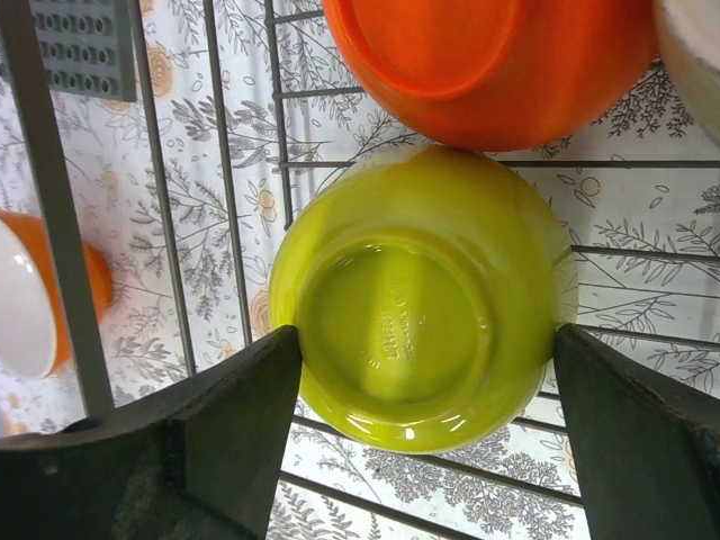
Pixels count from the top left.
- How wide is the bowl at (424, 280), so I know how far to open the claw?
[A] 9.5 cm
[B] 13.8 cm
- A
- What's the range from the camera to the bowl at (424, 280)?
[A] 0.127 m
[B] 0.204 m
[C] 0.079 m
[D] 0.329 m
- A
